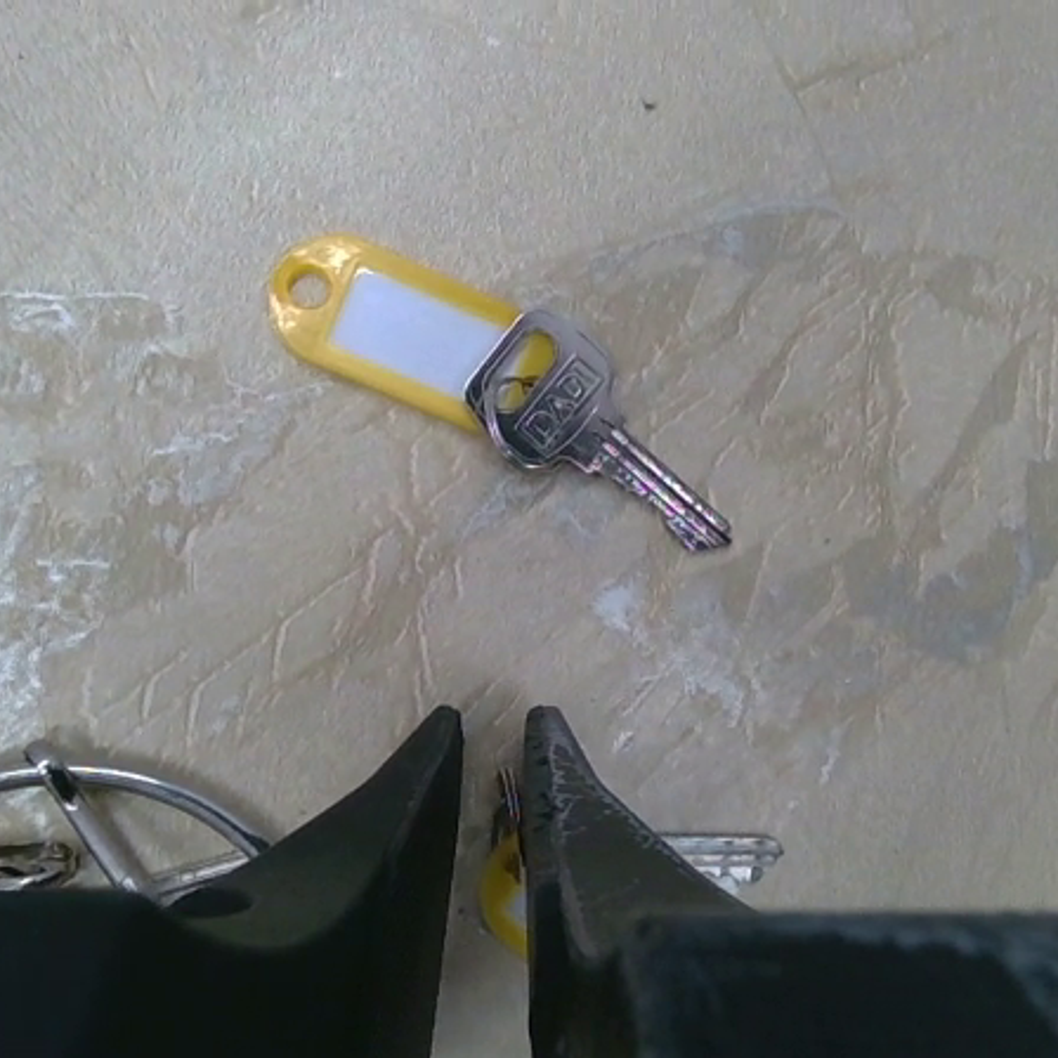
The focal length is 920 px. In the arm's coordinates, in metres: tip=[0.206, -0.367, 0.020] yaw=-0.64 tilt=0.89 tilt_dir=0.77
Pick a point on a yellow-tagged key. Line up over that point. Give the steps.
Yellow-tagged key: pixel (388, 324)
Where the gripper would land: (489, 724)
Offset right in the image ≈ -0.018 m
Offset up in the image ≈ 0.065 m
Image right, in the arm's axes = (cos(yaw), sin(yaw)) = (cos(-0.64), sin(-0.64)) = (0.802, -0.597)
Image up, in the arm's axes = (-sin(yaw), cos(yaw)) = (0.597, 0.802)
Move = offset right × image right + offset up × image up = -0.018 × (0.802, -0.597) + 0.065 × (0.597, 0.802) = (0.024, 0.063) m
Target = tip + move = (0.206, -0.367) + (0.024, 0.063) = (0.230, -0.304) m
Distance to move = √(0.024² + 0.063²) = 0.067 m
Lined up already (within 0.02 m)? 0.067 ≥ 0.02, so no
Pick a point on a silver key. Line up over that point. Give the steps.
Silver key: pixel (567, 419)
Where the gripper would land: (489, 724)
Offset right in the image ≈ 0.012 m
Offset up in the image ≈ 0.051 m
Image right, in the arm's axes = (cos(yaw), sin(yaw)) = (cos(-0.64), sin(-0.64)) = (0.802, -0.597)
Image up, in the arm's axes = (-sin(yaw), cos(yaw)) = (0.597, 0.802)
Move = offset right × image right + offset up × image up = 0.012 × (0.802, -0.597) + 0.051 × (0.597, 0.802) = (0.040, 0.034) m
Target = tip + move = (0.206, -0.367) + (0.040, 0.034) = (0.246, -0.333) m
Distance to move = √(0.040² + 0.034²) = 0.052 m
Lined up already (within 0.02 m)? 0.052 ≥ 0.02, so no
